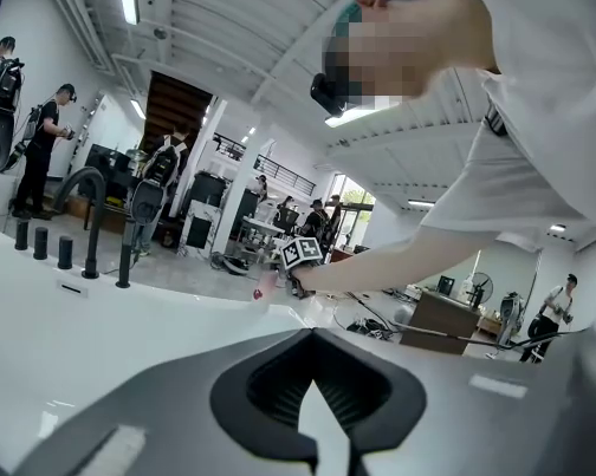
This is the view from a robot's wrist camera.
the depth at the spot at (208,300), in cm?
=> 55.2 centimeters
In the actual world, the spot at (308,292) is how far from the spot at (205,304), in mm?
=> 343 millimeters
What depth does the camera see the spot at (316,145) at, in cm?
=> 358.3 centimeters
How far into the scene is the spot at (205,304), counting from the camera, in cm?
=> 53.3 centimeters
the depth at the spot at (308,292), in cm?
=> 48.4 centimeters
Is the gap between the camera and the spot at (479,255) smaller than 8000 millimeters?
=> yes
